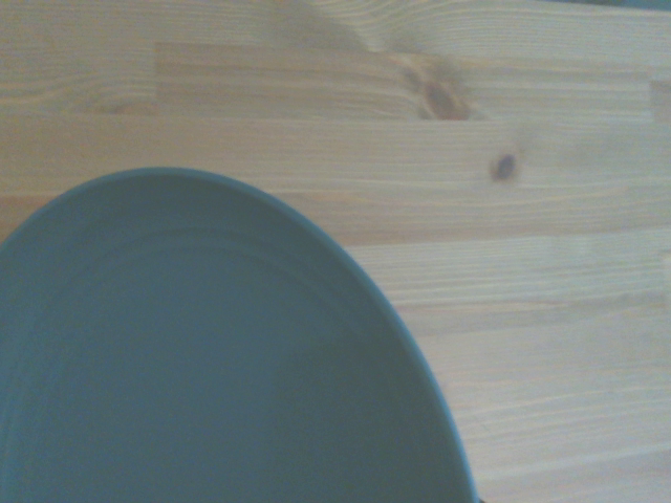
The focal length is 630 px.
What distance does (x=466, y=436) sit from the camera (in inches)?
15.35

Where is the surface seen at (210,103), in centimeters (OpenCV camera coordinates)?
(-7.2, -8.6, 36.8)

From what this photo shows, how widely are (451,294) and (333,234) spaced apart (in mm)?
86

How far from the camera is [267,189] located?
0.372m

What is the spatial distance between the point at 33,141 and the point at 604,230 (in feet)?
1.194

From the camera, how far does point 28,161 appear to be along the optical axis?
0.336 m

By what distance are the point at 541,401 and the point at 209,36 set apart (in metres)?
0.305

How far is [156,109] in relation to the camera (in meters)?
0.359

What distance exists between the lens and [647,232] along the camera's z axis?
0.456 metres

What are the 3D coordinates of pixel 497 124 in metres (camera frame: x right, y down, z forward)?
(0.108, -0.085, 0.427)

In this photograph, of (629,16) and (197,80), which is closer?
(197,80)

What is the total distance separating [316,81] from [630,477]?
0.329 metres

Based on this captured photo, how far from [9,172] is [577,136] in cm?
35.7

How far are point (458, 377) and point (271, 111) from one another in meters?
0.199

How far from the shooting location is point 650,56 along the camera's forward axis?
476 mm

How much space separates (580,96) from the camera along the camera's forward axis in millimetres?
451

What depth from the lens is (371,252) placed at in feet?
1.271

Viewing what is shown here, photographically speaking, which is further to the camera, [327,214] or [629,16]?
[629,16]

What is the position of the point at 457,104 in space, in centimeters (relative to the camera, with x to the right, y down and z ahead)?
(8.0, -9.7, 42.0)

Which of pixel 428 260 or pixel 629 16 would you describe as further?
pixel 629 16

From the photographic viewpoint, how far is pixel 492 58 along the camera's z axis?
1.421 ft
